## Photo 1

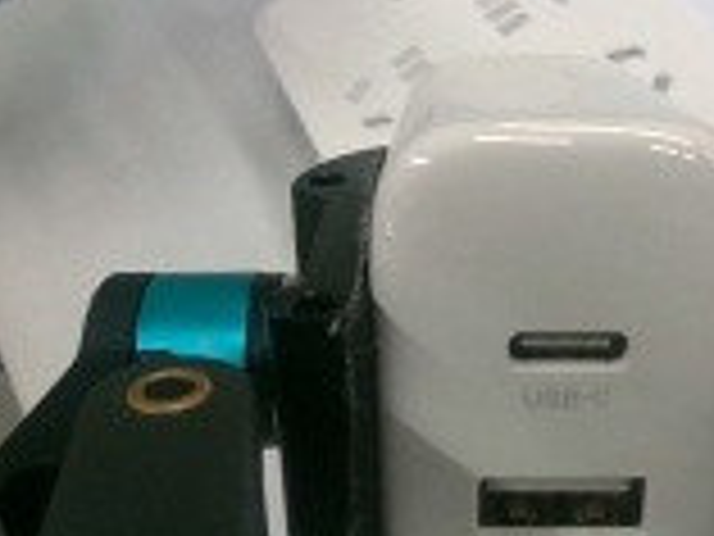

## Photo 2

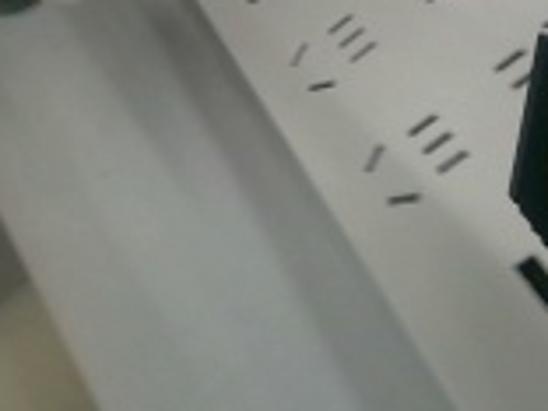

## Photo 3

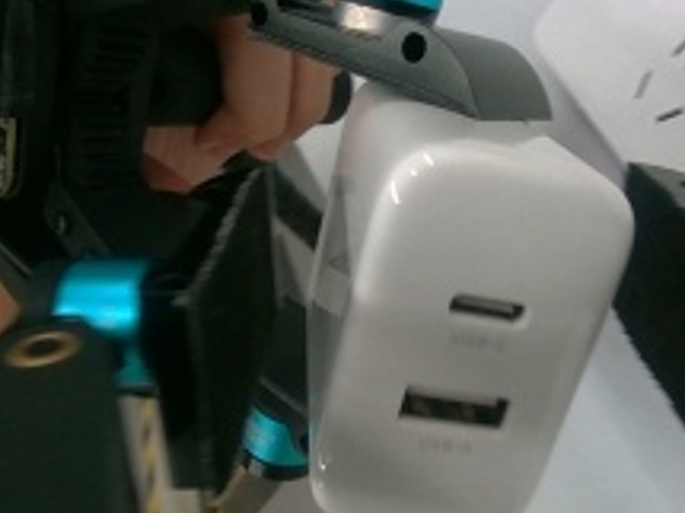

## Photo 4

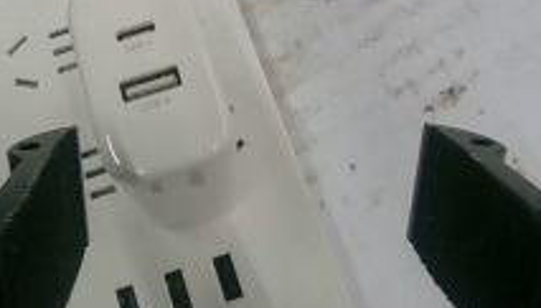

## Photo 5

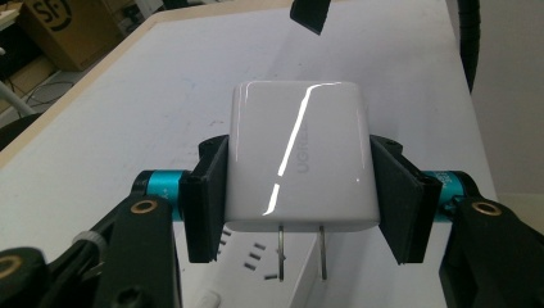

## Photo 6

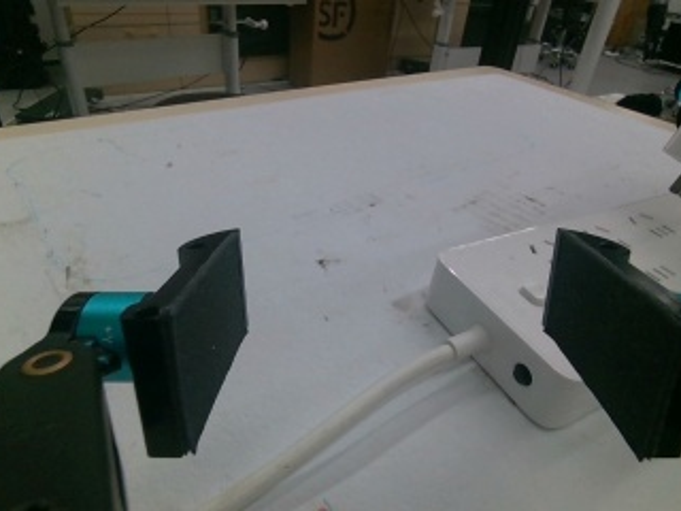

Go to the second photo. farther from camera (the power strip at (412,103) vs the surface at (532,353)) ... the power strip at (412,103)
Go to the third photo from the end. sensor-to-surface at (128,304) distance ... 14 cm
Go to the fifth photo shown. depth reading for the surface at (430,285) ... 16 cm
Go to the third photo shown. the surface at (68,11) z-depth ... 13 cm
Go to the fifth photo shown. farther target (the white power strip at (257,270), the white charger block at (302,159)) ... the white power strip
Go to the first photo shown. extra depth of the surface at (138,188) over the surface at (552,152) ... 24 cm
